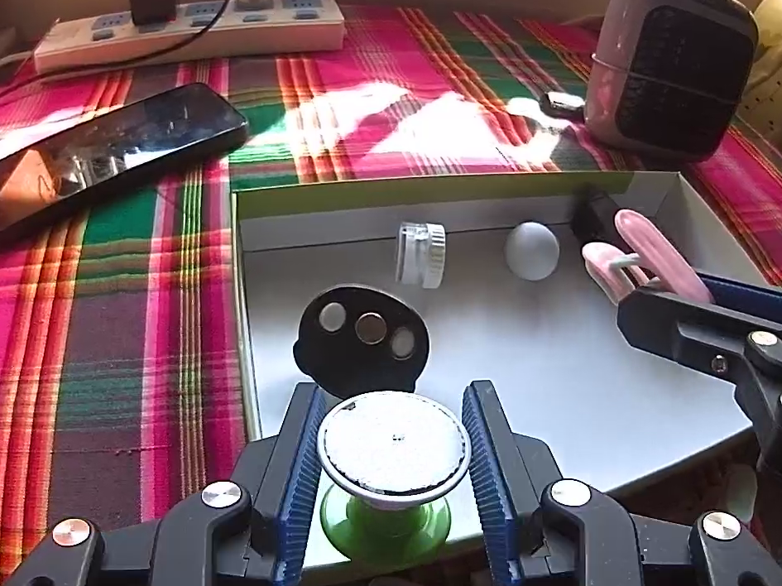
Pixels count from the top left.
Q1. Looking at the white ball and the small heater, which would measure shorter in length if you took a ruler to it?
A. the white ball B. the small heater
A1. A. the white ball

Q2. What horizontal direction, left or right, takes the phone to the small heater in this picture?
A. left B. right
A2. B. right

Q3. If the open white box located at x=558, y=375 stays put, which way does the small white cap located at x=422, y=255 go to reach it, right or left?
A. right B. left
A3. A. right

